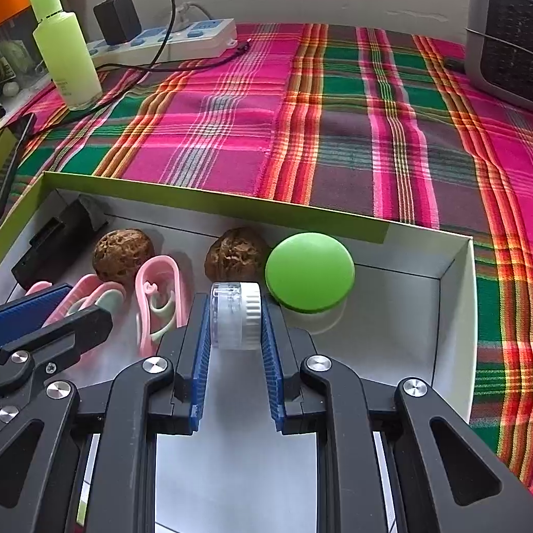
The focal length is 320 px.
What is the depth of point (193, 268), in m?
0.16
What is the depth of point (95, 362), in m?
0.14
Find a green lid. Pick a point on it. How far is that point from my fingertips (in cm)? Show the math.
Where the fingertips would meet: pixel (234, 311), depth ≈ 12.9 cm
Green lid: pixel (309, 271), depth ≈ 11.2 cm
Ahead = object depth - fingertip depth = 11.2 - 12.9 = -1.7 cm
Right of the fingertips ≈ 2.7 cm
Down from the fingertips ≈ -1.9 cm
Straight-line distance = sqrt(ahead^2 + right^2 + down^2) = sqrt((-1.7)^2 + 2.7^2 + (-1.9)^2) = 3.7 cm
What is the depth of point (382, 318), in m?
0.12
